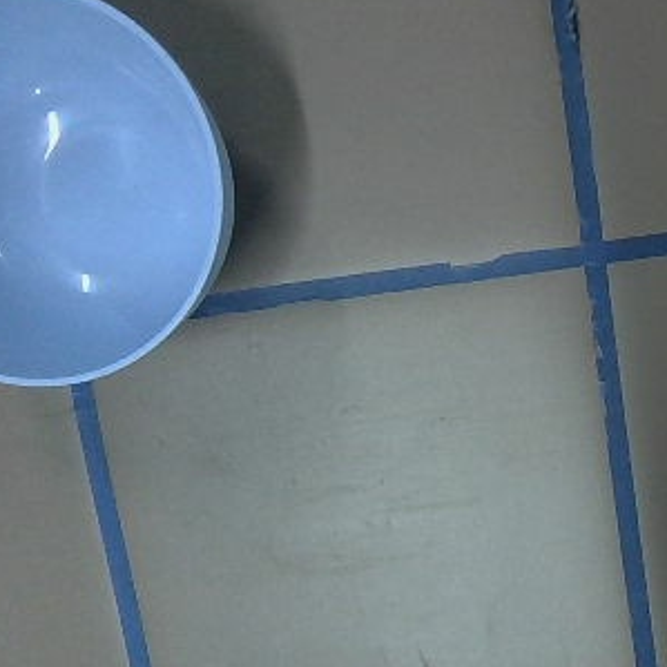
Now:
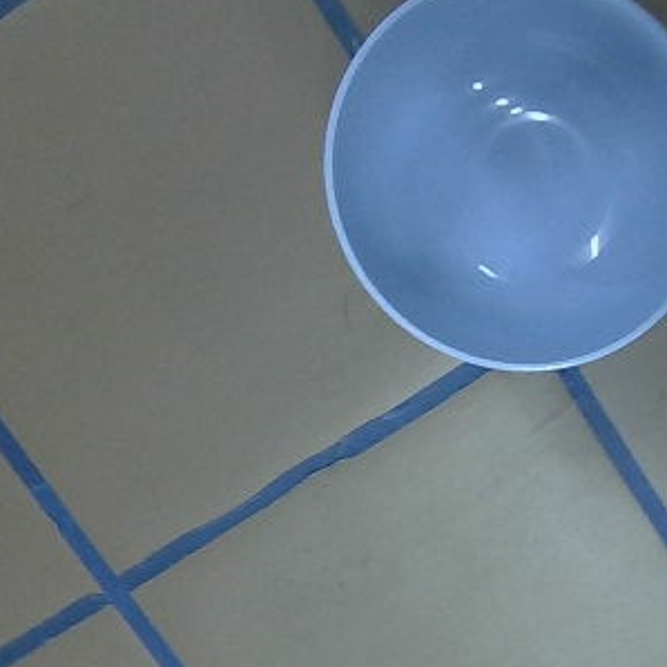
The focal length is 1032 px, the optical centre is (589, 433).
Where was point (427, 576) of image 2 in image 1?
out of view
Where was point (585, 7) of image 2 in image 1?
[157, 60]
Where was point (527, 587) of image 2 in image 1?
out of view
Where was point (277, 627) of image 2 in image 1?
out of view
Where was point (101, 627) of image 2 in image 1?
out of view
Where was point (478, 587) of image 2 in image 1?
out of view
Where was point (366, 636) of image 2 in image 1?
out of view
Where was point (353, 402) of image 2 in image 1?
out of view
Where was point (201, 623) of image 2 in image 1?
out of view
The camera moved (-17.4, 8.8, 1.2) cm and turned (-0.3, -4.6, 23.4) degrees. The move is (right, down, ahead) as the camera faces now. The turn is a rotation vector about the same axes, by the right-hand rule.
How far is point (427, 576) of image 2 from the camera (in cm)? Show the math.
In image 1: out of view, so can't triangulate
Depth by eye ≈ 48.9 cm
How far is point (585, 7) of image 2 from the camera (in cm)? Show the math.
In image 1: (157, 60)
Lens distortion: small
With the camera's turn undone = (157, 60) rotated by (0.3, 4.6, -23.4) degrees = (140, 246)
Disparity in x = 140 − 585 = -445 px
Pixels from centre = 140 − 589 = -449 px
Depth = (focal length × move right − pixels from centre × move ahead) / disparity = (1032 × (-17.4) − (-449) × 1.2) / (-445) = (-17956.8 − (-538.8)) / (-445) = -17418 / (-445) = 39.1 cm
